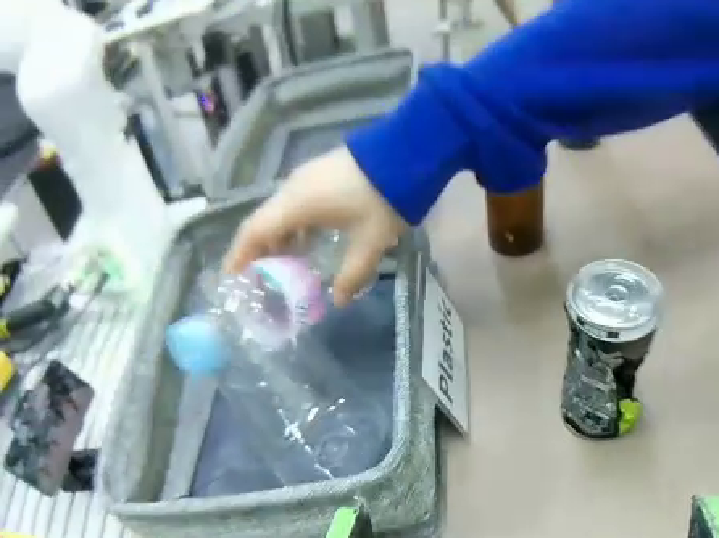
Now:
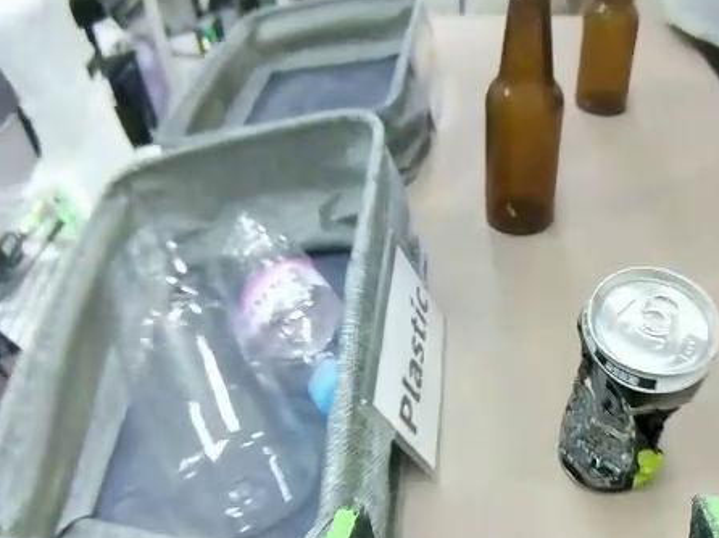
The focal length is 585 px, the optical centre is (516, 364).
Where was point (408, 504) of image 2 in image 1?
[449, 456]
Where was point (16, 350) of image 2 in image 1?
[84, 383]
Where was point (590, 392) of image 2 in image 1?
[579, 357]
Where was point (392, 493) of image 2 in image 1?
[437, 447]
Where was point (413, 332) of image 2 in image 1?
[443, 330]
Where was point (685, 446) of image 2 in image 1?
[661, 402]
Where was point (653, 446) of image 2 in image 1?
[630, 395]
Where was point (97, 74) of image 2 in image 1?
[131, 138]
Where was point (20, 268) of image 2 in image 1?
[68, 317]
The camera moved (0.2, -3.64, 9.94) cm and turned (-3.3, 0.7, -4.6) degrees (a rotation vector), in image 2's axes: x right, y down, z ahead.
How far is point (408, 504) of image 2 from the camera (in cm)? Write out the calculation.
Match in image 1: (449, 456)
Lens distortion: small
Corrected for the turn = (449, 456) rotated by (3.3, -0.7, 4.6) degrees = (436, 416)
Disparity in y = 416 - 504 = -88 px
Pixels from centre = 416 - 364 = 52 px
Depth = (focal length * move down - pixels from centre * move ahead) / disparity = (585 * (-3.64) - 52 * 9.94) / (-88) = (-2129.4 - 516.88) / (-88) = -2646.28 / (-88) = 30.1 cm
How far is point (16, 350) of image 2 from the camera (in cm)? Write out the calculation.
Match in image 1: (84, 383)
Lens distortion: too large to triangulate
Estimated depth: about 43.4 cm
